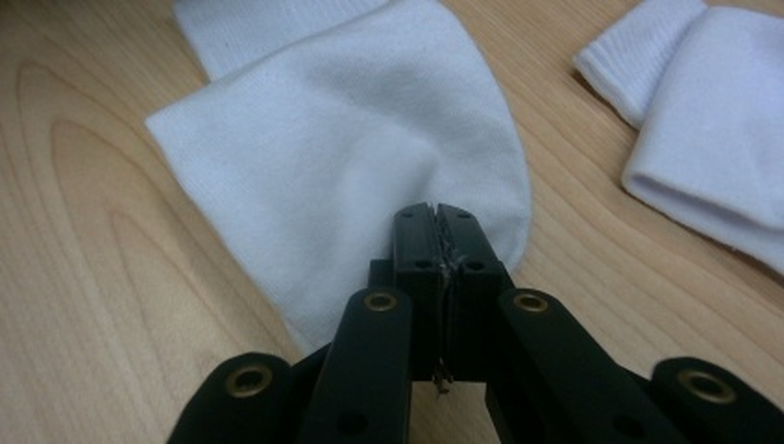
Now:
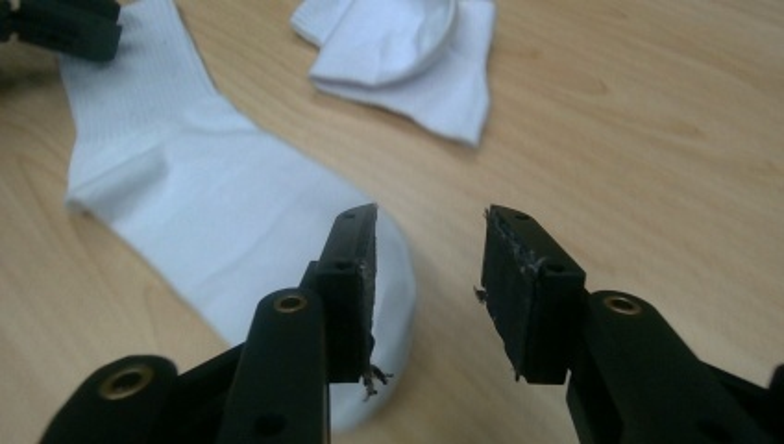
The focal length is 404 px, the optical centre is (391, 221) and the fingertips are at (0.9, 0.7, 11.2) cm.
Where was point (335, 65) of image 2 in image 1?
[688, 167]
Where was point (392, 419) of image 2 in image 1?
out of view
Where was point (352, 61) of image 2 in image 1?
[719, 168]
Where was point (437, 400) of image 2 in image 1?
out of view
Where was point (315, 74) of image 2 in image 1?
[647, 174]
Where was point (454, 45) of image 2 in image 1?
out of view
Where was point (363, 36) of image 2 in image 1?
[716, 115]
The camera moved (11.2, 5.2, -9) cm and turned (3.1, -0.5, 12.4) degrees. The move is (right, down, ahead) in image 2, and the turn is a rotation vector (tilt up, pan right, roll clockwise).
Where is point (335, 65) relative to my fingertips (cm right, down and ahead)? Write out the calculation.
Match in image 1: (688, 167)
Lens distortion: small
With the camera's turn undone = (688, 167) rotated by (-3.1, 0.5, -12.4) degrees = (674, 126)
Parallax in x = 674 − 335 = 339 px
Pixels from centre = 674 − 391 = 283 px
Depth = (focal length × move right − pixels from centre × move ahead) / parallax = (404 × 11.2 − 283 × (-9)) / 339 = (4524.8 − (-2547)) / 339 = 7071.8 / 339 = 20.9 cm
Right of the camera = (x − centre x) × depth / focal length = (335 − 391) × 20.9 / 404 = -2.9 cm
Down from the camera = (y − centre y) × depth / focal length = (65 − 221) × 20.9 / 404 = -8.1 cm
From the fingertips = (right, down, depth) − fingertips = (-2.9, -8.1, 20.9) − (0.9, 0.7, 11.2) = (-3.8, -8.8, 9.7) cm
Between the fingers? no
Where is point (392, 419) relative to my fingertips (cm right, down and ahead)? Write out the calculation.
Match in image 1: out of view, so can't triangulate
Estimated depth ≈ 14.4 cm
Right of the camera = (x − centre x) × depth / focal length = (392 − 391) × 14.4 / 404 = 0.0 cm
Down from the camera = (y − centre y) × depth / focal length = (419 − 221) × 14.4 / 404 = 7.1 cm
From the fingertips = (right, down, depth) − fingertips = (0.0, 7.1, 14.4) − (0.9, 0.7, 11.2) = (-0.9, 6.4, 3.2) cm
Between the fingers? no
